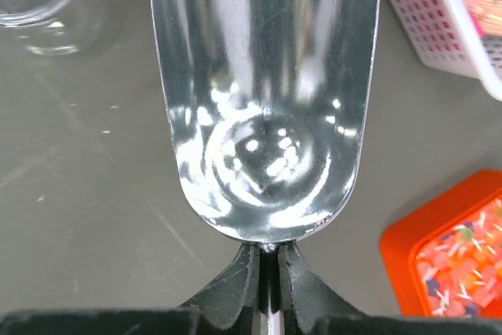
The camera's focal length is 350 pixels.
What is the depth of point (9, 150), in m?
0.258
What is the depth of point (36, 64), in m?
0.254
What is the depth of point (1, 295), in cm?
27.4
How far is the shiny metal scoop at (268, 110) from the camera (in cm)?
11.1
